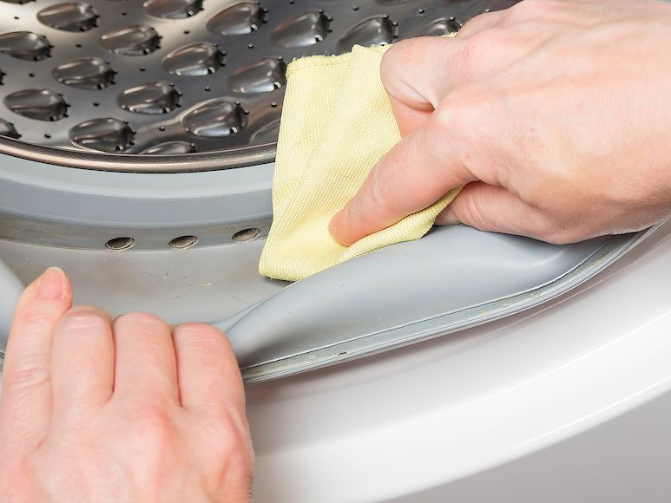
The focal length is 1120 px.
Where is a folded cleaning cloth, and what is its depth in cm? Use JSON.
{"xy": [330, 163], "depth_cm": 41.5}
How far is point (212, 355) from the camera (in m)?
0.357
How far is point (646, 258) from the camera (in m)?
0.383
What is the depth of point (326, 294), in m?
0.372
